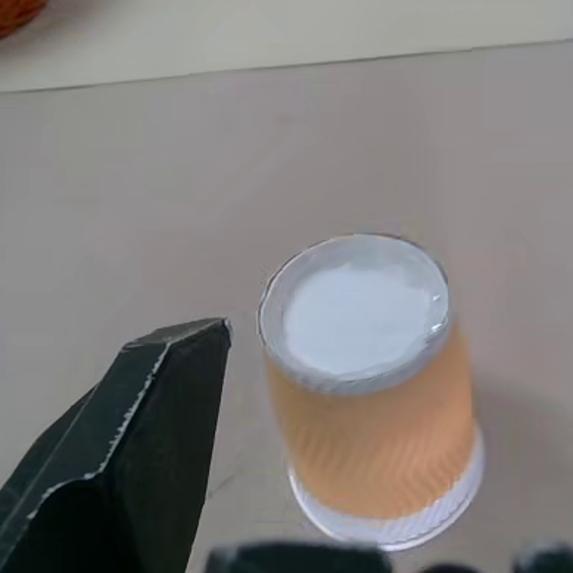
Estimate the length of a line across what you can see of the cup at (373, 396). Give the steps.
Real size ≈ 10.2 cm
Opposite edges: (336, 237), (409, 545)
Apparent size = √((409 - 336)² + (545 - 237)²) = 317 px
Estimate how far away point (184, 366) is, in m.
0.077
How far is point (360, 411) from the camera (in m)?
0.157
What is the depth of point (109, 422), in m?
0.063
